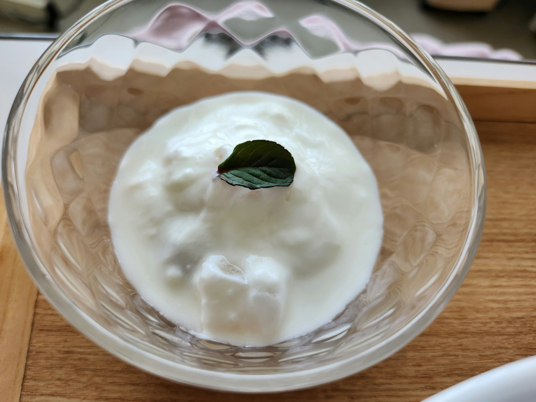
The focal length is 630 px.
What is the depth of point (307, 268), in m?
0.16
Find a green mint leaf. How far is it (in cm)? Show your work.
Location: (258, 165)
Edges: (217, 167), (295, 164)
Span in pixels = √((295 - 217)² + (167 - 164)²) = 78 px
Real span ≈ 2.0 cm
Depth = focal length × real span / span in pixels = 630 × 2.0 / 78 = 16.2 cm
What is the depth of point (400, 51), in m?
0.18
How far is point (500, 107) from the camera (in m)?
0.20
